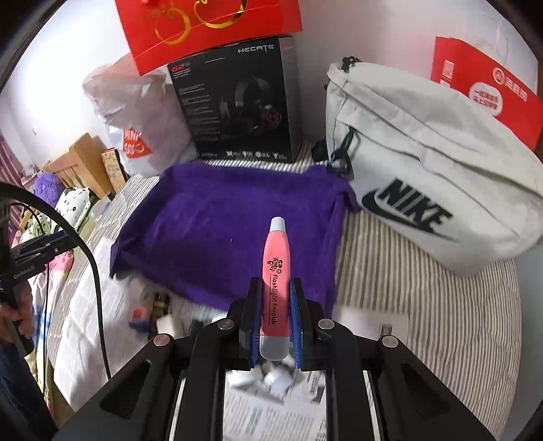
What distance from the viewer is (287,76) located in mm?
254

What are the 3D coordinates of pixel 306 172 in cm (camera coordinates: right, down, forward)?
(4.6, -8.9, 30.6)

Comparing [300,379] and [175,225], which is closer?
[300,379]

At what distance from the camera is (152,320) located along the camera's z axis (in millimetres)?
221

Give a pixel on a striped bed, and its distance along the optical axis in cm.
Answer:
[424, 299], 20.1 cm

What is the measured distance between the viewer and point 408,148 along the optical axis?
0.618ft

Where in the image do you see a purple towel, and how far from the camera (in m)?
[230,230], 0.296 m

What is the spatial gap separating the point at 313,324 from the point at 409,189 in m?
0.194

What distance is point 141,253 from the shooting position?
29.2 cm

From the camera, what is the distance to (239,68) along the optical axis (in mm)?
243

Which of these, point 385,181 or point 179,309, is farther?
point 179,309

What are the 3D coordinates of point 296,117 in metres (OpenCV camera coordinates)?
(0.038, -0.209, 0.346)

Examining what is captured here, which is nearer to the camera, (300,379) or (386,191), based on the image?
(300,379)

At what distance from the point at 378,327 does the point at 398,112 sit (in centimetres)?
24.3

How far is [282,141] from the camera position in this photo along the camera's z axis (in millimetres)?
343

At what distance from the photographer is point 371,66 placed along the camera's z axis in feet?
0.605

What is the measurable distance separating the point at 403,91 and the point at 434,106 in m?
0.042

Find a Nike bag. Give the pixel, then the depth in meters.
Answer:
[434,176], 0.172 meters

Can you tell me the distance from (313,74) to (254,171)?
8.65 inches

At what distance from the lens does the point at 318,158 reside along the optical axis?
373 millimetres
